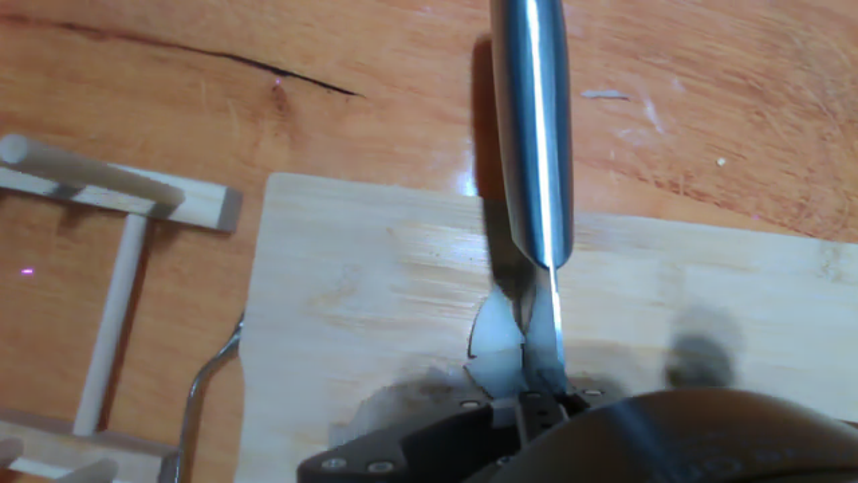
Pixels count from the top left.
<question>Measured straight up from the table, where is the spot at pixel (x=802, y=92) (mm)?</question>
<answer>Its height is 0 mm.</answer>
